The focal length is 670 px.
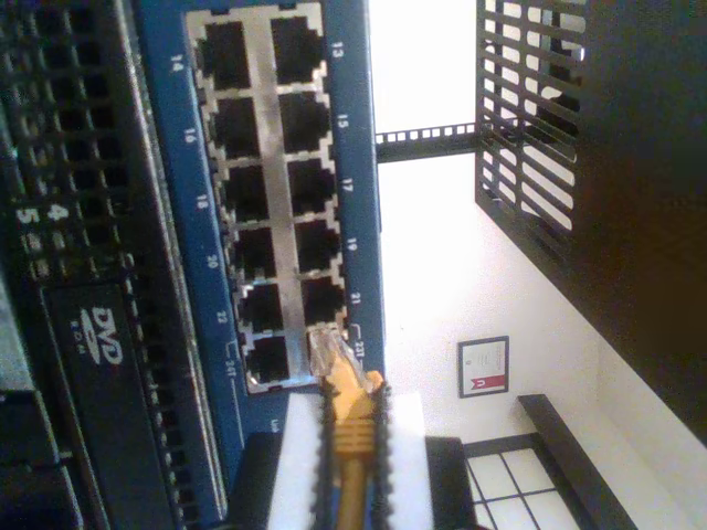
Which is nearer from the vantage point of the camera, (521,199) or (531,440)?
(521,199)

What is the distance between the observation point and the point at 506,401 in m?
4.288

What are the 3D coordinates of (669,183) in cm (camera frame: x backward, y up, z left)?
(-30.3, 3.5, -13.8)

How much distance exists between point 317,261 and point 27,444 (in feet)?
0.245

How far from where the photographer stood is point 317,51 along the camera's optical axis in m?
0.134

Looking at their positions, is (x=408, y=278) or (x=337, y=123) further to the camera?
(x=408, y=278)

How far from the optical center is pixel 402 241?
11.845ft

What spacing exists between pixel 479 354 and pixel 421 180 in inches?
49.56

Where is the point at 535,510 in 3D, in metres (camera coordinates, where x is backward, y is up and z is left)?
(-3.600, -1.317, -0.922)

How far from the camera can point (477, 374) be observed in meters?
4.187

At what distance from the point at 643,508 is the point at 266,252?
3855mm

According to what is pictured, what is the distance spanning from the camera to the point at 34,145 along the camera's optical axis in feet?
0.398

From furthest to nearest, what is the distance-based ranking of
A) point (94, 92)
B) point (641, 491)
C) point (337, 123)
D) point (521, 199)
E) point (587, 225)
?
point (641, 491) → point (521, 199) → point (587, 225) → point (337, 123) → point (94, 92)

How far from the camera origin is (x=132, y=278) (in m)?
0.136

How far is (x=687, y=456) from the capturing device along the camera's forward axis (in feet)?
10.922

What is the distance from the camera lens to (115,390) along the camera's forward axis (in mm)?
146

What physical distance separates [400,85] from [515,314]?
1811 millimetres

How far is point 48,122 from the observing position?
0.395 feet

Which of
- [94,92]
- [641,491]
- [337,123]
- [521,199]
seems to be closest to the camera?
[94,92]

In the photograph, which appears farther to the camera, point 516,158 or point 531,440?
point 531,440

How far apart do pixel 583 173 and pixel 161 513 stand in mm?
306

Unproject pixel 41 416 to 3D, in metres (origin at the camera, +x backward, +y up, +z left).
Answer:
(-0.145, -0.033, 0.068)
